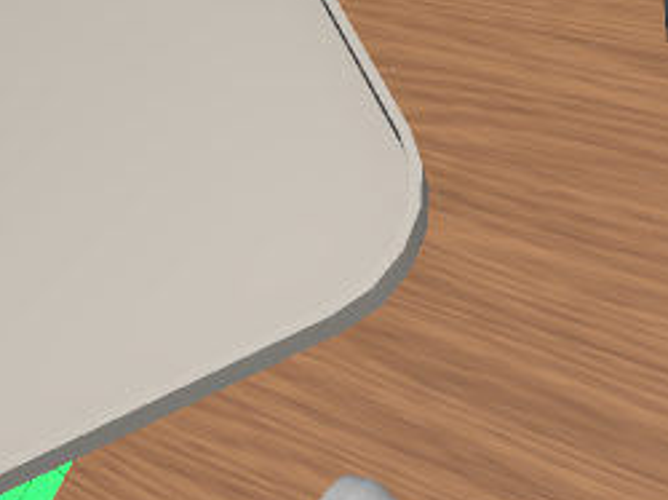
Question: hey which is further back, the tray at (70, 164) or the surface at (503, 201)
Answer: tray at (70, 164)

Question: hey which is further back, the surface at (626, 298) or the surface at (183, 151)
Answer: surface at (183, 151)

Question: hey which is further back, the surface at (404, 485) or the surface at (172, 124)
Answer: surface at (172, 124)

